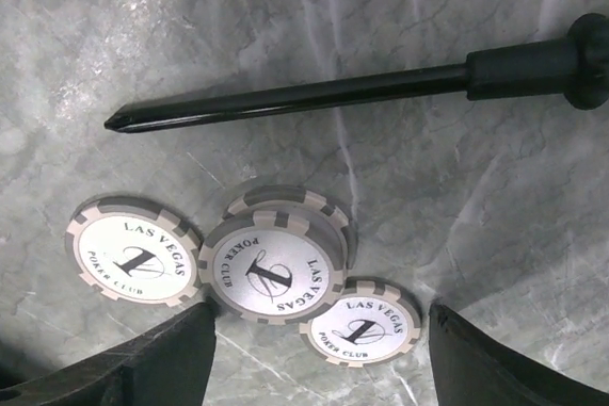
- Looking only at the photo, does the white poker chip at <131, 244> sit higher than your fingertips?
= yes
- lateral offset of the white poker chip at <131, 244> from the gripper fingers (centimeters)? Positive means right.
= -5.2
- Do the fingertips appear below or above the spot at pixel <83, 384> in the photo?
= above
